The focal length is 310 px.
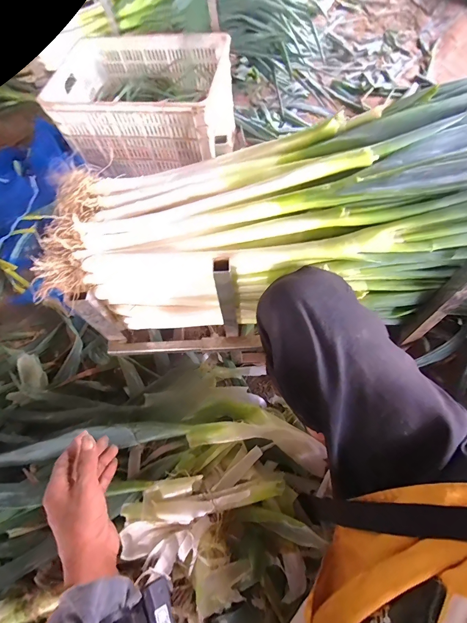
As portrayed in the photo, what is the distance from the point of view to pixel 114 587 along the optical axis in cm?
31.3

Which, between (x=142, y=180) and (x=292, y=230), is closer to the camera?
(x=292, y=230)

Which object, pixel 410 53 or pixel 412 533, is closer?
pixel 412 533

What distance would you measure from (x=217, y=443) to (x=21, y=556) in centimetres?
45.4

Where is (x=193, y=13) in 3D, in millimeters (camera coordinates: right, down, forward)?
(-132, -996, 1042)

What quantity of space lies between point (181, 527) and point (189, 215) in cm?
53.5

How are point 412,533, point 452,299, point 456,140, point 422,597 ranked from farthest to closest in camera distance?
point 452,299 > point 456,140 > point 412,533 > point 422,597

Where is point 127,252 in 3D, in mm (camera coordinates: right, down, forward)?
(-173, -96, 508)

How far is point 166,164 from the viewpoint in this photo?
1.057m

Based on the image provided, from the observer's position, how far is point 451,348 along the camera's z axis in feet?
1.884

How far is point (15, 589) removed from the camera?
57.3 cm

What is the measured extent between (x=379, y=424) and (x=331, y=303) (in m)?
0.165

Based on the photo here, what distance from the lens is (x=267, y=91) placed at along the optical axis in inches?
55.89

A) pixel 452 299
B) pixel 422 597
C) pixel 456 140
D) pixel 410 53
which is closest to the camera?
pixel 422 597

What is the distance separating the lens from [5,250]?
3.375 ft

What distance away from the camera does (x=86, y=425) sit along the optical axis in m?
0.663

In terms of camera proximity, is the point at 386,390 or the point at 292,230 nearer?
the point at 386,390

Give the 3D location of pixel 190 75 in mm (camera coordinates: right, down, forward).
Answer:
(-149, -830, 1094)

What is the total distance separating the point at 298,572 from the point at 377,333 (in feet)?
1.337

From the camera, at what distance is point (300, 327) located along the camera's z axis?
1.256 ft

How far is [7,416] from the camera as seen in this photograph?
0.755 meters

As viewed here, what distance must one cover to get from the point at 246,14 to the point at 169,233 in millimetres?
1076

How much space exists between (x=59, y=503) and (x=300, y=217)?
464 mm
